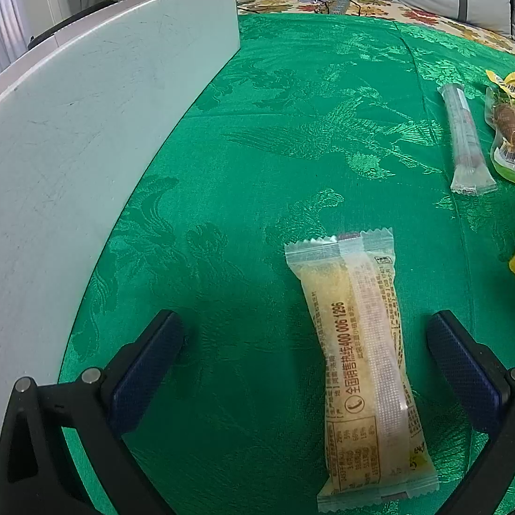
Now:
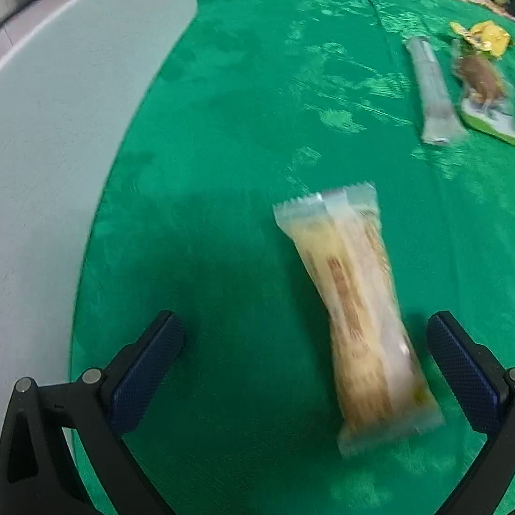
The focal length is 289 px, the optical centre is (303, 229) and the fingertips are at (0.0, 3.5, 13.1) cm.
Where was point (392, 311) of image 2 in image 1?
[395, 364]
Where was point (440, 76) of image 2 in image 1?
[472, 124]
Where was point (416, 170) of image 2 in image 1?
[440, 220]
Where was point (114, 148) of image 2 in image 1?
[140, 168]
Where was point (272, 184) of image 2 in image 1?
[290, 222]
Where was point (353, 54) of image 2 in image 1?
[387, 100]
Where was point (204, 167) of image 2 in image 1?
[224, 198]
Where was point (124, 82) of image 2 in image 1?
[158, 105]
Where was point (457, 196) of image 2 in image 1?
[481, 249]
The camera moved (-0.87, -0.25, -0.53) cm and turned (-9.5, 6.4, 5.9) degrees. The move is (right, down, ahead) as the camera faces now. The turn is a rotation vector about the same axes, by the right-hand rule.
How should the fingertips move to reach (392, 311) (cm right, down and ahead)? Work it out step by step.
In image 1: (395, 364)
Lens distortion: too large to triangulate
Depth ≈ 10.5 cm
Right of the camera ≈ 3.4 cm
Down from the camera ≈ 3.2 cm
Offset = (right, down, depth) − fingertips = (3.4, 3.2, 10.5) − (0.0, 3.5, 13.1) = (3.4, -0.3, -2.6) cm
Between the fingers? maybe
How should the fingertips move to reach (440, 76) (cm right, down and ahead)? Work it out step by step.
In image 1: (472, 124)
Lens distortion: too large to triangulate
Depth ≈ 18.4 cm
Right of the camera ≈ 10.7 cm
Down from the camera ≈ -11.9 cm
Offset = (right, down, depth) − fingertips = (10.7, -11.9, 18.4) − (0.0, 3.5, 13.1) = (10.7, -15.4, 5.3) cm
Between the fingers? no
